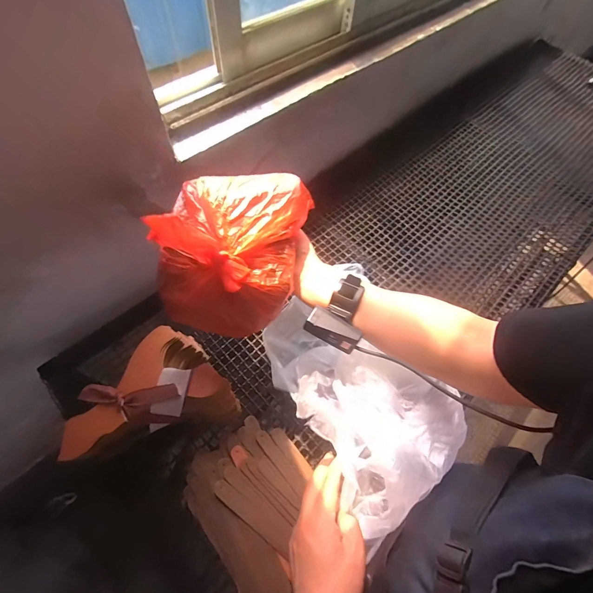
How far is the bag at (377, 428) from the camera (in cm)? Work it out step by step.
Edge pixels: (263, 330), (436, 485)
Physical size ≈ 34.8 cm
Size in pixels = √((436 − 263)² + (485 − 330)²) = 232 px
Focal length ≈ 320 px
Depth = focal length × physical size ÷ size in pixels = 320 × 34.8 ÷ 232 = 48.0 cm
